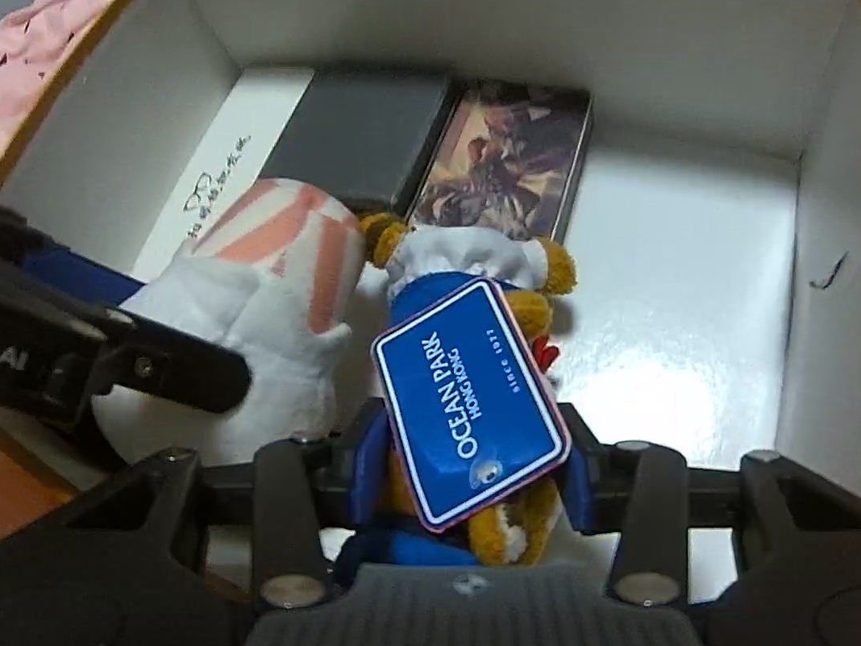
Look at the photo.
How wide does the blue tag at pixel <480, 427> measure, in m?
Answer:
0.035 m
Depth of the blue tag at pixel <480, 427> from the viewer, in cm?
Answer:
12.4 cm
